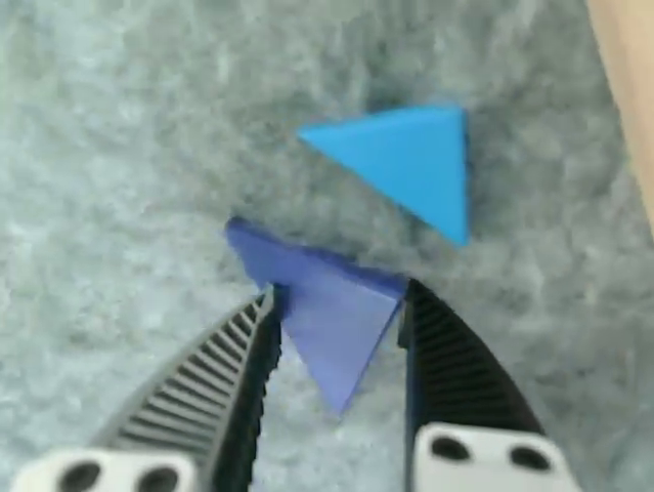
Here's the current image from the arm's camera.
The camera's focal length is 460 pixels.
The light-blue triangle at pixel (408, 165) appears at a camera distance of 0.094 metres.
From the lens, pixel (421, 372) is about 0.091 metres away.
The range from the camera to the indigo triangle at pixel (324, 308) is 0.112 metres.
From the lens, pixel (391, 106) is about 0.096 metres away.
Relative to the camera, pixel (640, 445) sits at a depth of 0.155 metres.
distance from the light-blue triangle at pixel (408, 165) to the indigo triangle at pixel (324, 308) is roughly 0.040 metres
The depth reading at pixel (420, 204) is 0.099 metres.
